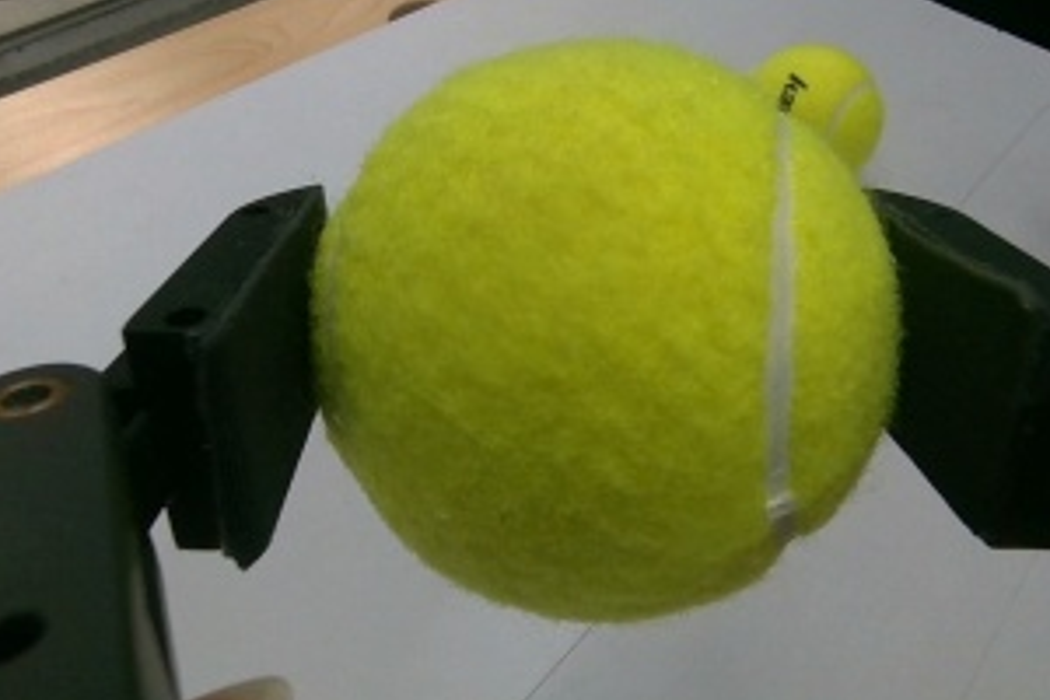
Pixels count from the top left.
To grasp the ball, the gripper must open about 65 millimetres.
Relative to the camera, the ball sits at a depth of 70 millimetres.
